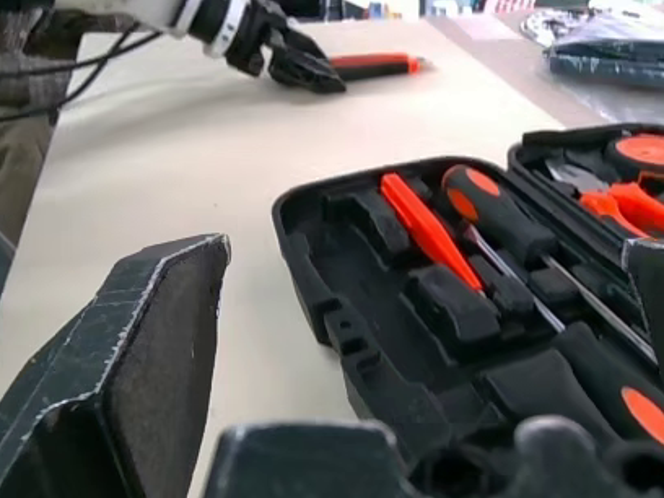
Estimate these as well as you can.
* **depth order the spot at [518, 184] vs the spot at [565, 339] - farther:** The spot at [518, 184].
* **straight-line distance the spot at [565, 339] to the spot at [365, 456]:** 22 centimeters.
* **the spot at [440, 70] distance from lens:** 62 centimeters.
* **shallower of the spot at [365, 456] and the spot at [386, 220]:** The spot at [365, 456].
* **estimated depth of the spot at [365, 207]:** 35 centimeters.
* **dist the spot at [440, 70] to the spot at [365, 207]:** 32 centimeters.
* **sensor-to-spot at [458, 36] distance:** 72 centimeters.
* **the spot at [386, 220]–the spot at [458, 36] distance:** 46 centimeters.
